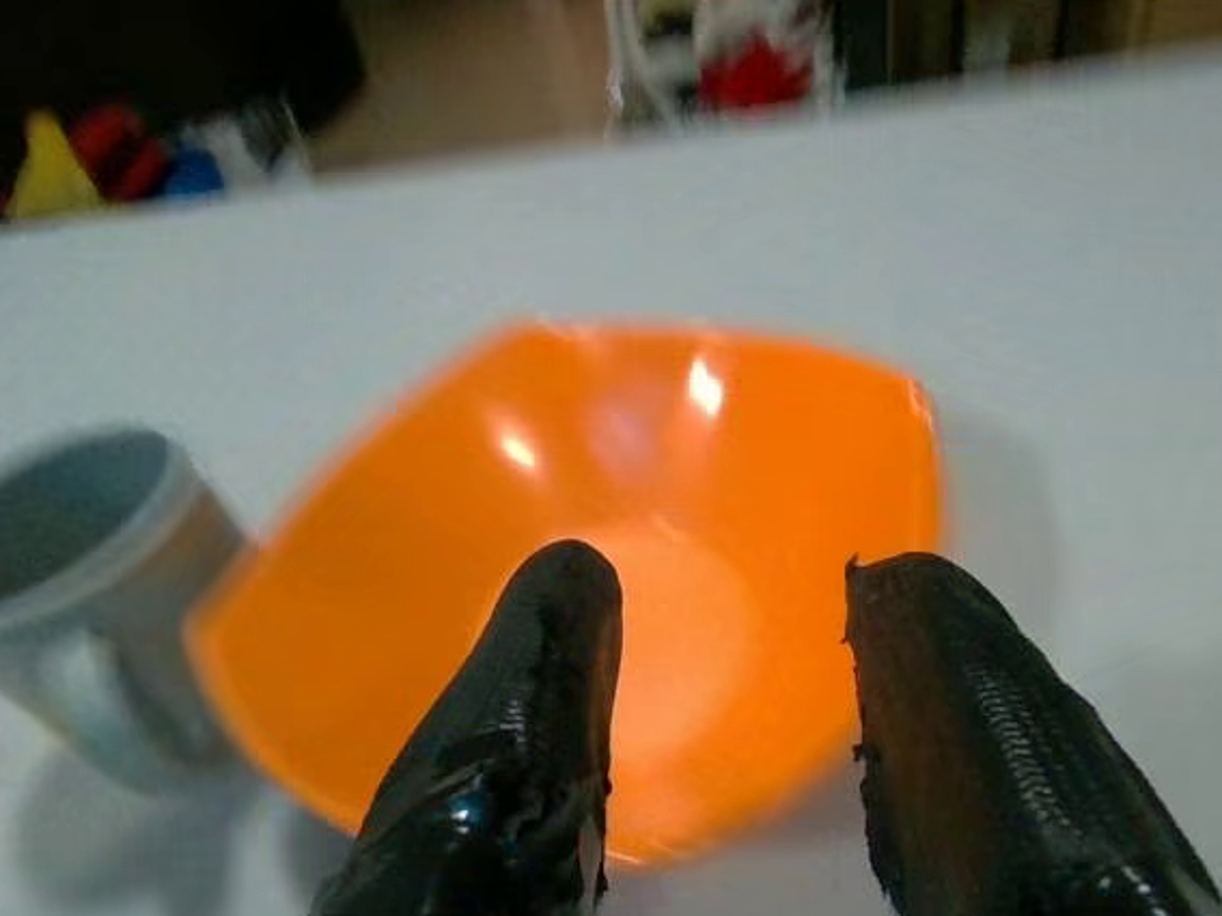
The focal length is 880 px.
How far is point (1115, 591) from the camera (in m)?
0.26
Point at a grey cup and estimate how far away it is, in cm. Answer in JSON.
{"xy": [57, 598], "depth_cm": 21.9}
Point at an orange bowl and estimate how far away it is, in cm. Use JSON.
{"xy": [727, 462], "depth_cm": 30.5}
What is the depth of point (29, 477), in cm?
24.7
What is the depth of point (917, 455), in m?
0.25
